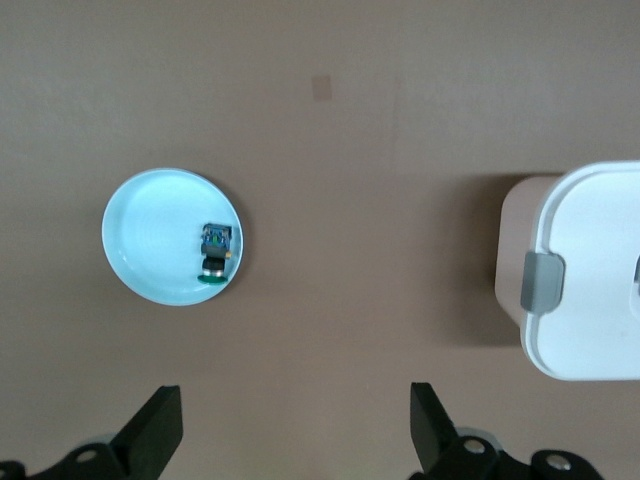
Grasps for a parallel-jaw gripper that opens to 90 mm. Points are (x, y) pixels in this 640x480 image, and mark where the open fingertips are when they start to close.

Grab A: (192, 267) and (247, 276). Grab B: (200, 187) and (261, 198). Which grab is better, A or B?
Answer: A

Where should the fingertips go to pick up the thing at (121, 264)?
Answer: [[196, 267], [219, 298]]

